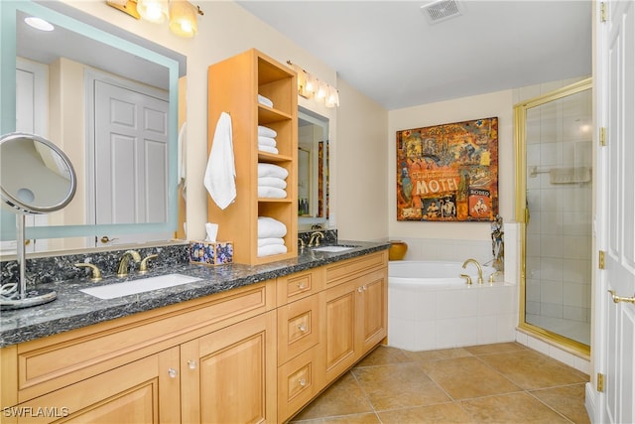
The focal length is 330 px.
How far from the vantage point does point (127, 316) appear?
100 centimetres

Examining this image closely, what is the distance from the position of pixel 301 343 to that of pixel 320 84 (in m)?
1.99

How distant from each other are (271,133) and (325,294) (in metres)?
1.00

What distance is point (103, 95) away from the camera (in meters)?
1.47

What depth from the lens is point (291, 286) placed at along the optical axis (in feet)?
5.51

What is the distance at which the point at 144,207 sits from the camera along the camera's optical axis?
162 centimetres

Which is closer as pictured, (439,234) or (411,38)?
(411,38)

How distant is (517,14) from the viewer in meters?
2.17

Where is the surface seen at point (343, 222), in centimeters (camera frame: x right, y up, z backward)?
(26, -11, -326)

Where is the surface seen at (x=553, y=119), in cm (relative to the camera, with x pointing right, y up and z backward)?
(208, 82, -293)

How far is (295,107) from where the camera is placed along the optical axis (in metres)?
2.07

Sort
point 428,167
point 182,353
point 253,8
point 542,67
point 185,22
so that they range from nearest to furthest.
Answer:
point 182,353 < point 185,22 < point 253,8 < point 542,67 < point 428,167

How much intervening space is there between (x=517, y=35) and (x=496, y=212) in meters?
1.84

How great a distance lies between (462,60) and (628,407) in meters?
2.61

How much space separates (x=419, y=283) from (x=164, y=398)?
7.33 feet

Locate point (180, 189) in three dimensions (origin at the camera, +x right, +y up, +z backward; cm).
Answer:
(-74, 12, -178)

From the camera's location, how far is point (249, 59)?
1742 millimetres

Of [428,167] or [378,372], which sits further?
[428,167]

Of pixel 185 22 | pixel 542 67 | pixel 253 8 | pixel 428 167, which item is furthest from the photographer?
pixel 428 167

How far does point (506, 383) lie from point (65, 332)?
246 cm

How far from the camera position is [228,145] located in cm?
173

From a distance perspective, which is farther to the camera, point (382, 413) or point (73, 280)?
point (382, 413)

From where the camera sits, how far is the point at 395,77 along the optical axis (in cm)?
321
